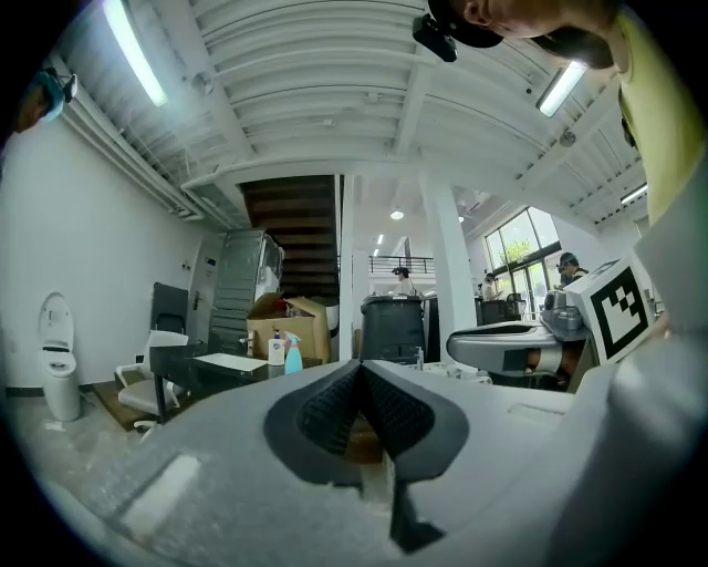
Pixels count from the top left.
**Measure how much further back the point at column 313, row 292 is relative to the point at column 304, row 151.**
approx. 1.66 meters

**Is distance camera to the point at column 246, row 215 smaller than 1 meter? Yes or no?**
no

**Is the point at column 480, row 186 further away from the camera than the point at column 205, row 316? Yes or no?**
no

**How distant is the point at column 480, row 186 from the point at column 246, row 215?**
approx. 3.26 meters

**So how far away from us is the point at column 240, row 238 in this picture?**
approx. 1.49 meters

